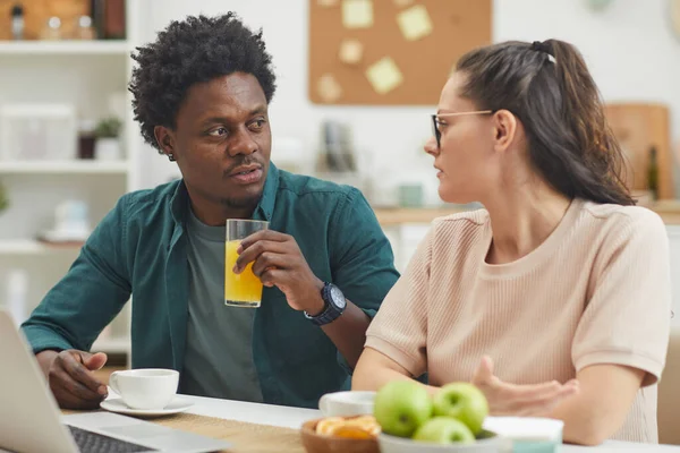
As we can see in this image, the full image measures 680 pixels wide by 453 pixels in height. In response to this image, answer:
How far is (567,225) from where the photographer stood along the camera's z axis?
157 centimetres

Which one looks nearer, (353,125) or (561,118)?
(561,118)

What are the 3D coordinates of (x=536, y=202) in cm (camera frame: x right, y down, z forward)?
(33, -4, 161)

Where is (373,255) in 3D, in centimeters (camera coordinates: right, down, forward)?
(7, 6, 198)

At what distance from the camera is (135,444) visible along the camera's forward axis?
125 centimetres

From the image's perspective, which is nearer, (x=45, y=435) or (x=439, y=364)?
(x=45, y=435)

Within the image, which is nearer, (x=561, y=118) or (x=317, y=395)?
(x=561, y=118)

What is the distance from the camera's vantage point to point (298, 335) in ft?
6.51

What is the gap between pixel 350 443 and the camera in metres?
1.11

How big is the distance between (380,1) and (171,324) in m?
2.99

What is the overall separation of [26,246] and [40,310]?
2.52 metres

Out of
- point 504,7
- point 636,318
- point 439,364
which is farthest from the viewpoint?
point 504,7

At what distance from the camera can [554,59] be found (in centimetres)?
162

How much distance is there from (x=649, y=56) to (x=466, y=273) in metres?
3.26

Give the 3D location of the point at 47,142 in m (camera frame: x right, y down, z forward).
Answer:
(-1.37, -0.40, 4.47)

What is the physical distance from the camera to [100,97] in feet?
15.3

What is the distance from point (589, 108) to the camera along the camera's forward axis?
5.31 feet

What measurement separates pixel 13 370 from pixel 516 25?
3830 millimetres

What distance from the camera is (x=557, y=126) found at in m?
1.60

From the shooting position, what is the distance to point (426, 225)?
4.02 meters

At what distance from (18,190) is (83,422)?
3.45 metres

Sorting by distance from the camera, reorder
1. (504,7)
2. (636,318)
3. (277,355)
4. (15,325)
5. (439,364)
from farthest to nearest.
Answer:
1. (504,7)
2. (277,355)
3. (439,364)
4. (636,318)
5. (15,325)

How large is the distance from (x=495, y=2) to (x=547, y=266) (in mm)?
3288
